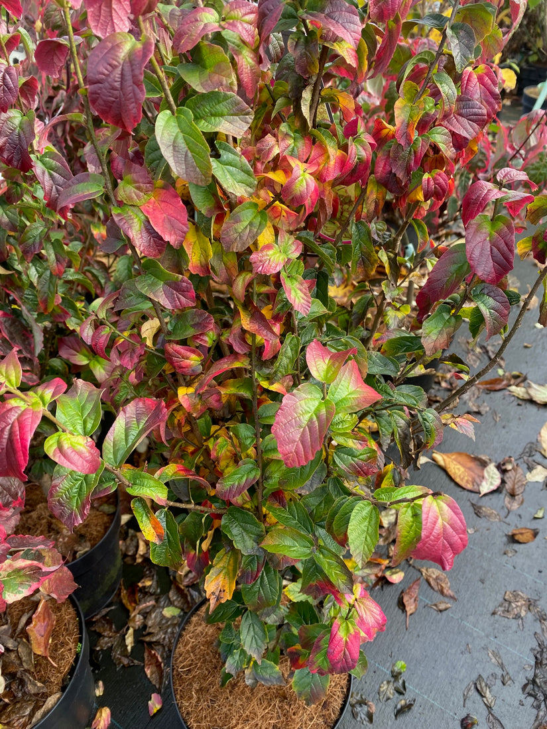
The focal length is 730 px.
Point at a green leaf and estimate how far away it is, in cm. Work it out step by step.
Location: (183, 146)
Endpoints: (165, 109), (204, 186)
Span in the image = sqrt((204 - 165)^2 + (186 - 109)^2) = 86 px
Actual span ≈ 8.2 cm
Depth = focal length * actual span / span in the image = 730 * 8.2 / 86 = 69.6 cm
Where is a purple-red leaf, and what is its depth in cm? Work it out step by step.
Location: (118, 79)
Endpoints: (115, 125), (122, 33)
Span in the image = sqrt((122 - 115)^2 + (125 - 33)^2) = 92 px
Actual span ≈ 8.3 cm
Depth = focal length * actual span / span in the image = 730 * 8.3 / 92 = 65.9 cm
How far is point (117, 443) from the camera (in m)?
0.783
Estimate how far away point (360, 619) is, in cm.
86.6
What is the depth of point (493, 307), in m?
0.834
